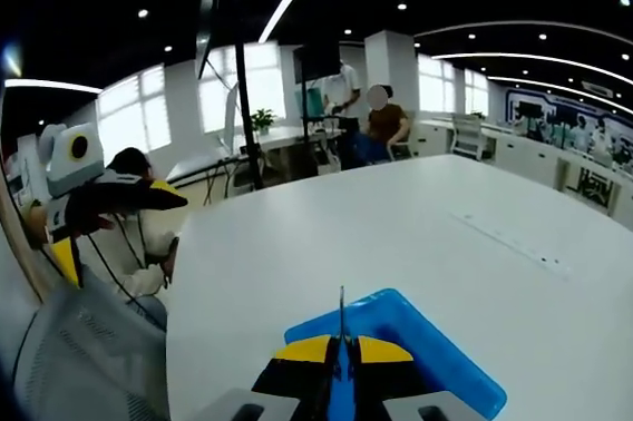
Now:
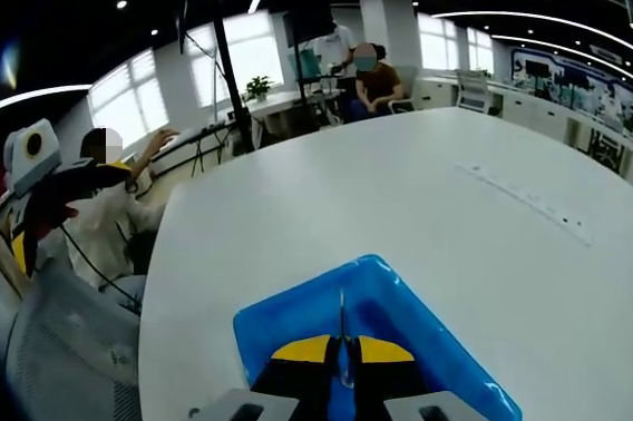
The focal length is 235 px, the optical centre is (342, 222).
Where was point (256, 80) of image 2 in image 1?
[261, 112]
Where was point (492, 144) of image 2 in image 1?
[483, 192]
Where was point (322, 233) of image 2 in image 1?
[339, 270]
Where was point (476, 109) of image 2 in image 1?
[470, 154]
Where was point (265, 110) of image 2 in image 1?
[268, 145]
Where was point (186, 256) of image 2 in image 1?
[210, 282]
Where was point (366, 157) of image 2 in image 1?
[371, 204]
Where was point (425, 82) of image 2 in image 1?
[422, 125]
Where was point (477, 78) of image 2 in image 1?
[472, 121]
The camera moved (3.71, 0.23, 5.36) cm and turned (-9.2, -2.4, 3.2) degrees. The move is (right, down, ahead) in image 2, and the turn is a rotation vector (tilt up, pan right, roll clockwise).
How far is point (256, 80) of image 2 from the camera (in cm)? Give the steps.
In image 1: (261, 112)
Lens distortion: too large to triangulate
Depth ≈ 242.1 cm
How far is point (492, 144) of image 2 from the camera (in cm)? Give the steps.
In image 1: (483, 192)
Lens distortion: too large to triangulate
Depth ≈ 49.1 cm
